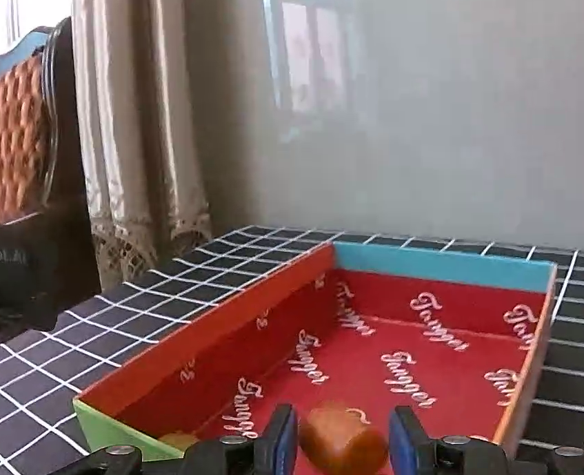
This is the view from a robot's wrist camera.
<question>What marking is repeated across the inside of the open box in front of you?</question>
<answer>White cursive lettering</answer>
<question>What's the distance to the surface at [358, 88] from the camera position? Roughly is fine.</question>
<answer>Roughly 602 mm.</answer>
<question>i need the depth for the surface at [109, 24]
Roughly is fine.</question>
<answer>Somewhere near 621 mm.</answer>
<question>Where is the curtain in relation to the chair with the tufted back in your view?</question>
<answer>The curtain is next to the chair, on its right side.</answer>
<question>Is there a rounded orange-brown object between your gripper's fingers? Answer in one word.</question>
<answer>Yes</answer>
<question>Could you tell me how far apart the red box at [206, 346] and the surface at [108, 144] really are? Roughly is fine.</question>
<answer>I get 476 mm.</answer>
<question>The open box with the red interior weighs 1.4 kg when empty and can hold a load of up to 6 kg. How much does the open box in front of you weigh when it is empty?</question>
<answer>The open box weighs 1.4 kg when empty.</answer>
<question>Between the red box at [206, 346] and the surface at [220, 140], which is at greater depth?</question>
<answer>The surface at [220, 140] sits farther back.</answer>
